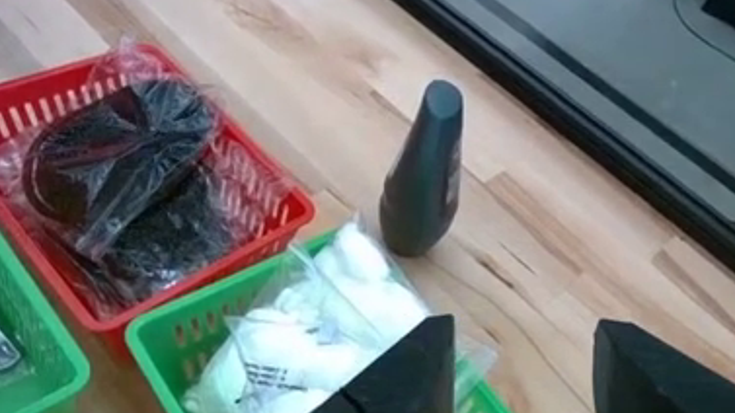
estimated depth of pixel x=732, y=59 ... 92.1 inches
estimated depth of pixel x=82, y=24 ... 18.7 inches
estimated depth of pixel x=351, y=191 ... 16.2 inches
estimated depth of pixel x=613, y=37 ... 90.6 inches
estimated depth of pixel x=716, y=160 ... 75.2 inches
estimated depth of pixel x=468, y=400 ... 10.6 inches
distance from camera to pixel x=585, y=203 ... 17.3 inches
